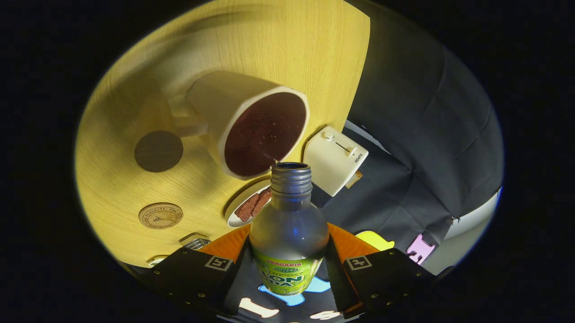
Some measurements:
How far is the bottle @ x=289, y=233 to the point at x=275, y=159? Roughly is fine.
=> Close to 8 cm.
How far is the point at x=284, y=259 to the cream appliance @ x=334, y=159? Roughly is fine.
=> Close to 32 cm.
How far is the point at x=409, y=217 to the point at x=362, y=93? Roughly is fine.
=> Close to 85 cm.
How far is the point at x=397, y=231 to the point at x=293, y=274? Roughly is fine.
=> Close to 83 cm.
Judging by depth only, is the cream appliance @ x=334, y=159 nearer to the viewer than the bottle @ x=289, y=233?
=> no
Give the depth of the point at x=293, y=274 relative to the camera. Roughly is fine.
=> 9 cm or so.
